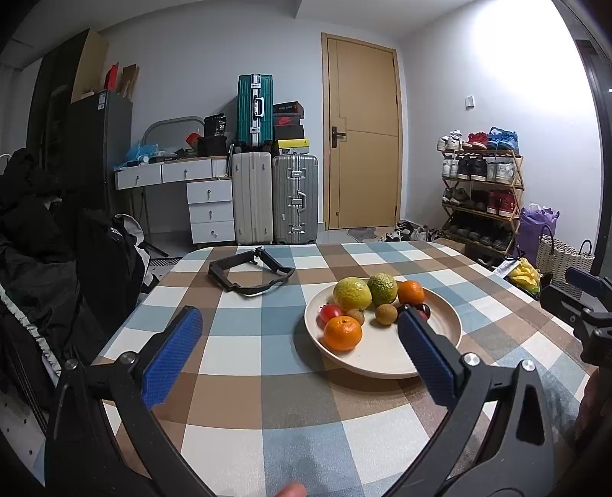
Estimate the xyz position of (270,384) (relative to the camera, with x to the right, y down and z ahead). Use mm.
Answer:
(-27, 138, 194)

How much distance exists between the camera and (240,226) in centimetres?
175.5

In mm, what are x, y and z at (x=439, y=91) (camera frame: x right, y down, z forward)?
(1396, -1483, 1684)

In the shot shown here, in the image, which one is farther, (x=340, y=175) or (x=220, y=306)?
(x=340, y=175)

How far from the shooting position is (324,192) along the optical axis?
7.720 feet

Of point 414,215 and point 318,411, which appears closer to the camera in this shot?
point 318,411

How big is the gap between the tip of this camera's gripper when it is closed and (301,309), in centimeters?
20.5

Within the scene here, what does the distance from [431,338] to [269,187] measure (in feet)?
5.61

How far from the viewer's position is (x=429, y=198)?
2.17 m

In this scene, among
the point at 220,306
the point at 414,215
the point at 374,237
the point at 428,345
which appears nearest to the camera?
the point at 428,345

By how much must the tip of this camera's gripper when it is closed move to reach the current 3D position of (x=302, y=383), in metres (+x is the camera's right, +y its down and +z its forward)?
(0.003, 0.103, 0.066)

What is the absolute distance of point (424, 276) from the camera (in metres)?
0.41

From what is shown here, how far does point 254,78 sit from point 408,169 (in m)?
1.93

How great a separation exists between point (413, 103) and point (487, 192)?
1491mm

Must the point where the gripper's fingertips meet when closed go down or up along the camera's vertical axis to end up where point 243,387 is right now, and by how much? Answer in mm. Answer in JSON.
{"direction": "down", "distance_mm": 105}

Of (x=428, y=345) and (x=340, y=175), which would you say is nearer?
(x=428, y=345)

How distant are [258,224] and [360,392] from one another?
1657 mm

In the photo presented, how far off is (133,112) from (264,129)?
142.8 cm

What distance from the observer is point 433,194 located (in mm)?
2092

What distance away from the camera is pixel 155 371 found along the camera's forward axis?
2.44 inches

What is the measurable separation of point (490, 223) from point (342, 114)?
1.72 metres

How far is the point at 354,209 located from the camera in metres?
2.49

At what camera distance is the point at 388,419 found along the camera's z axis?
5.75 inches

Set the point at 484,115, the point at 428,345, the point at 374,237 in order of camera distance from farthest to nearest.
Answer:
the point at 374,237, the point at 484,115, the point at 428,345

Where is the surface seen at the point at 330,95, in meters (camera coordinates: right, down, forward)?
(0.317, -1.468, 2.055)

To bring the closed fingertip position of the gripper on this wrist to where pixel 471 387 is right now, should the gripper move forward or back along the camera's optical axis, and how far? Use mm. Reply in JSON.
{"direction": "back", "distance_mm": 84}

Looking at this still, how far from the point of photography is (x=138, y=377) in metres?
0.06
